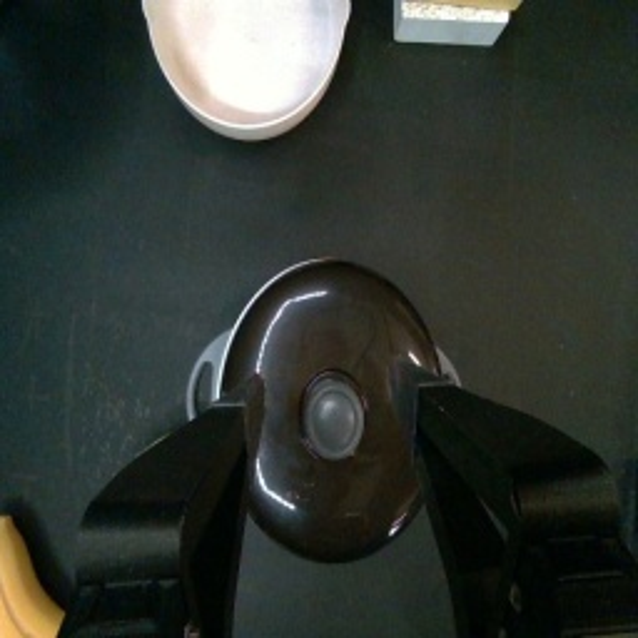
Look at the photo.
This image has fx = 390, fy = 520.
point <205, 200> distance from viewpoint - 26.8 centimeters
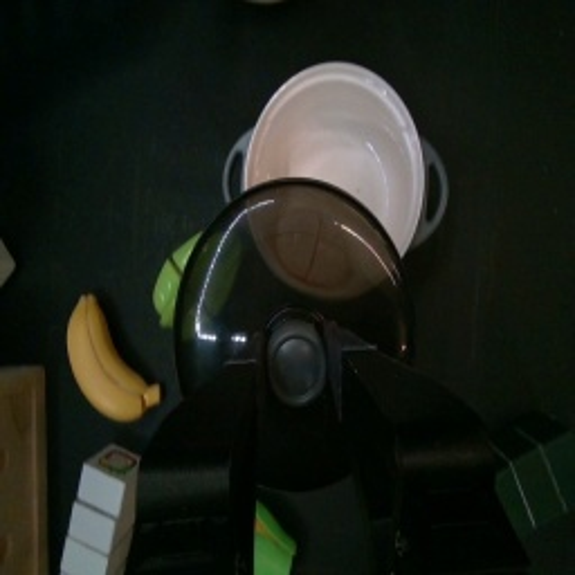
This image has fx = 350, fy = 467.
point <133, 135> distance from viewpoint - 31.9 centimeters
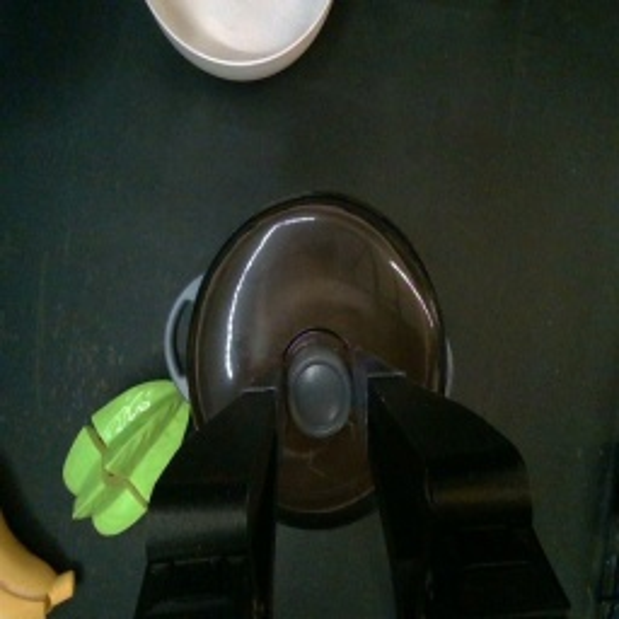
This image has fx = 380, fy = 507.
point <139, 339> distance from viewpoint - 25.2 centimeters
